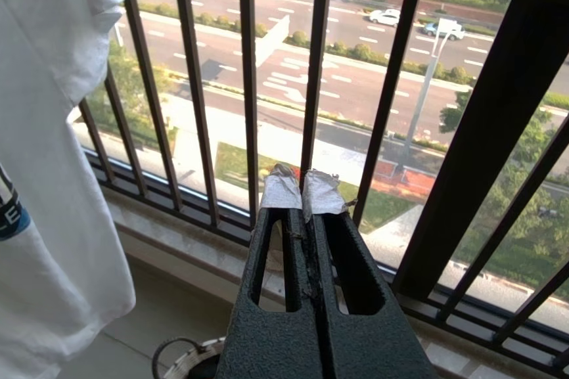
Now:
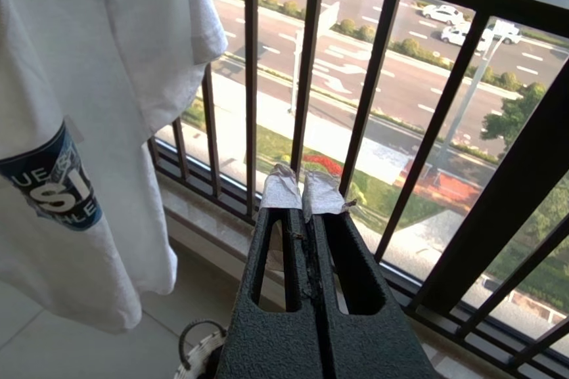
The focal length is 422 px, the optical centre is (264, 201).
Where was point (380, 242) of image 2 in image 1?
hidden
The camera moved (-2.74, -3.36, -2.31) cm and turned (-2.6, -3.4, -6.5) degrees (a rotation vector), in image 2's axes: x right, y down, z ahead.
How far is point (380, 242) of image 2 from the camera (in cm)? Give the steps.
Match in image 1: hidden, so can't triangulate
Estimated depth ≈ 98.5 cm
